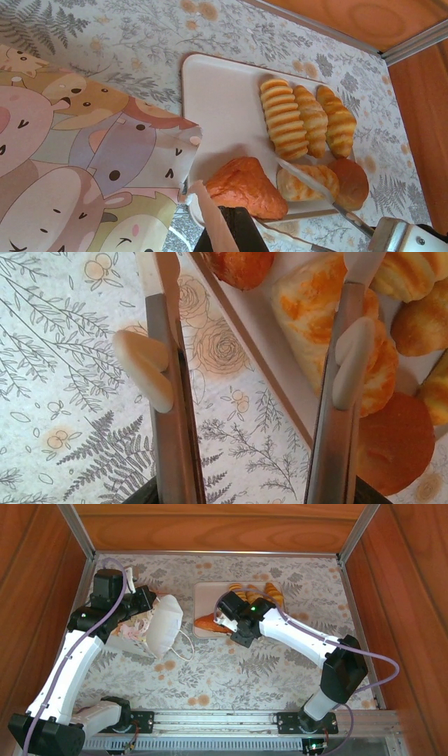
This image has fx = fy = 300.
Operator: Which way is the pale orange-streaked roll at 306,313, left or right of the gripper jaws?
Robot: right
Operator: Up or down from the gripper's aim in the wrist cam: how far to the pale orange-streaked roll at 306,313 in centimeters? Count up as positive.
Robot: 3.1
